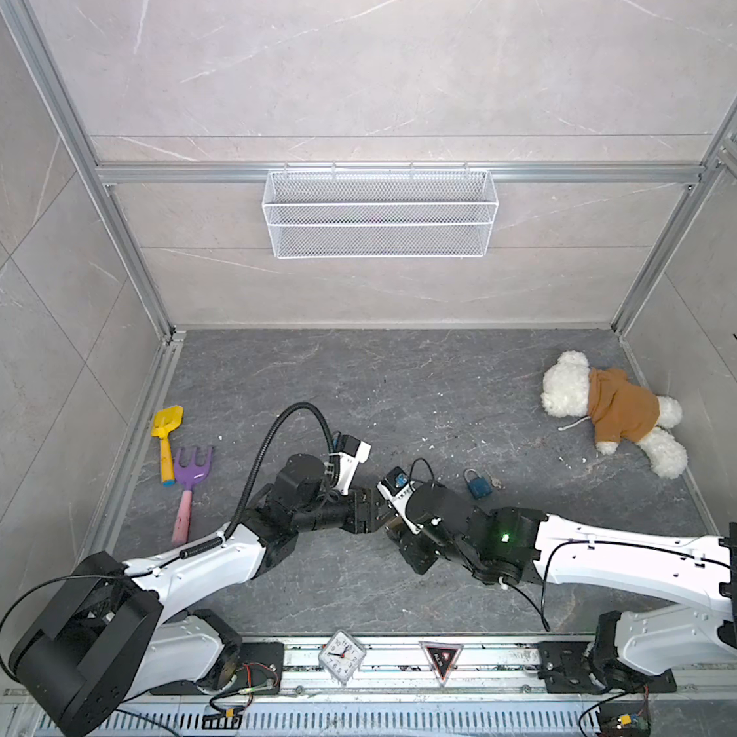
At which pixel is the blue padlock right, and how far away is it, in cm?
(480, 487), 94.5 cm
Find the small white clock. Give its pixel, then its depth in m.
(342, 656), 0.748 m
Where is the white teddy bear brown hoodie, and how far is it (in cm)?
(618, 409), 97.8 cm
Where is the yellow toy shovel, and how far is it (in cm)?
(168, 420), 103.3 cm
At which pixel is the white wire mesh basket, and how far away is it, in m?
(460, 225), 1.013 m
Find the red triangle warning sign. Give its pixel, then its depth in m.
(441, 656), 0.753 m
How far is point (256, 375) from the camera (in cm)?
113.9
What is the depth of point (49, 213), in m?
0.829
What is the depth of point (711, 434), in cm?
98.5
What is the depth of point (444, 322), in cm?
127.2
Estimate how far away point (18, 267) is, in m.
0.755
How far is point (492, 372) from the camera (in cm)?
114.1
